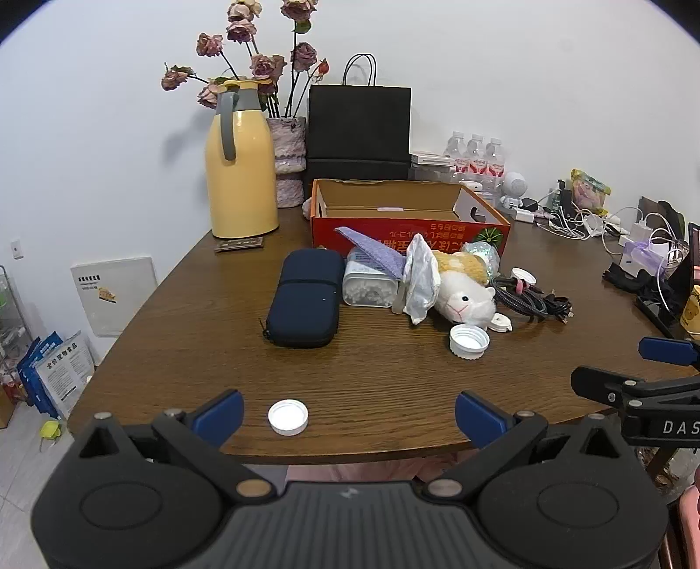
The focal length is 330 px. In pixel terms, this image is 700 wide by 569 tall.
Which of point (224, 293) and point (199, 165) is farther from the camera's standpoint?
point (199, 165)

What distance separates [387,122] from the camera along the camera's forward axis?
0.69m

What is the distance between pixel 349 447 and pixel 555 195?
3.498 feet

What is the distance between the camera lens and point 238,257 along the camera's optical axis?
513 millimetres

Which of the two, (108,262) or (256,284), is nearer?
(256,284)

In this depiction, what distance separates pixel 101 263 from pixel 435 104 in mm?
1226

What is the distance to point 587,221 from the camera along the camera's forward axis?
785 millimetres

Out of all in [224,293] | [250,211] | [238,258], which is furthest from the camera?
[250,211]

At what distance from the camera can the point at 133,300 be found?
3.281ft

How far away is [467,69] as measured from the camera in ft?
2.26

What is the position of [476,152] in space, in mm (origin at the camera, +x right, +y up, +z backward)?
(368, 480, -812)

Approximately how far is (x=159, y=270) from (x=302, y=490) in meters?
1.13

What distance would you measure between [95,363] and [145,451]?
5.134 feet

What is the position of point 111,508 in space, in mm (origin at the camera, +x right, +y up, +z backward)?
(-47, -38, -42)

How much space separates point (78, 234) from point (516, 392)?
52.79 inches

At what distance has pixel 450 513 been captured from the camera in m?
0.05

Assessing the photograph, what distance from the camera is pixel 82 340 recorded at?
106.0 centimetres

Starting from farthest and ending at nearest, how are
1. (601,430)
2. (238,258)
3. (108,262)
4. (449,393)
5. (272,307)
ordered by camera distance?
(108,262), (238,258), (272,307), (449,393), (601,430)

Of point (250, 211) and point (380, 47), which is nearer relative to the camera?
point (250, 211)

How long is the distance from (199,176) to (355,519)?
39.16 inches

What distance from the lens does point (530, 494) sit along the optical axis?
5.2cm

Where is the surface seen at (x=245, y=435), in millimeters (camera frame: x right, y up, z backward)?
(-79, -89, -223)

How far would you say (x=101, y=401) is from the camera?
232 mm
